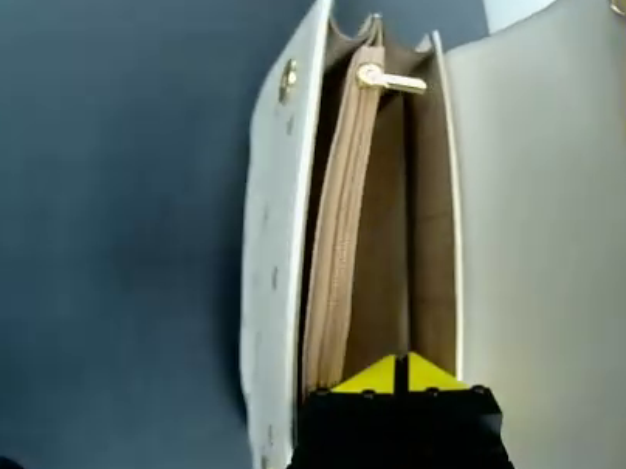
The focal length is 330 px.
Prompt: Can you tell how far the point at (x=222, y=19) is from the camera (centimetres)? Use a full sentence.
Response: The image puts the point at (x=222, y=19) at a depth of 19.9cm.

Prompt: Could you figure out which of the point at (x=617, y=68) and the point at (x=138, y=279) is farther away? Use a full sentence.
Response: Between the point at (x=617, y=68) and the point at (x=138, y=279), the object deeper in the scene is the point at (x=138, y=279).

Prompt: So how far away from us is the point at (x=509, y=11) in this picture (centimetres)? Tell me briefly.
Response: The depth of the point at (x=509, y=11) is 30.4cm.

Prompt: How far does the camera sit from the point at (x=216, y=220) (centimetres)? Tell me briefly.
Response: Measured from the camera, the point at (x=216, y=220) is 19.2cm away.

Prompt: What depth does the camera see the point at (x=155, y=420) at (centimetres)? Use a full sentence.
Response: The point at (x=155, y=420) has a depth from the camera of 16.0cm.

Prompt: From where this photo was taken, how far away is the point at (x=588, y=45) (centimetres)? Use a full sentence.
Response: From the look of it, the point at (x=588, y=45) is 5.8cm from the camera.

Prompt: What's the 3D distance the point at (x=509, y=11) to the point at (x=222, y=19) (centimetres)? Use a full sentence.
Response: The real-world distance between the point at (x=509, y=11) and the point at (x=222, y=19) is approximately 36.4cm.

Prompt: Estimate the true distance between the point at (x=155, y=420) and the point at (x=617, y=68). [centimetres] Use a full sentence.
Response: The straight-line distance between the point at (x=155, y=420) and the point at (x=617, y=68) is 26.1cm.

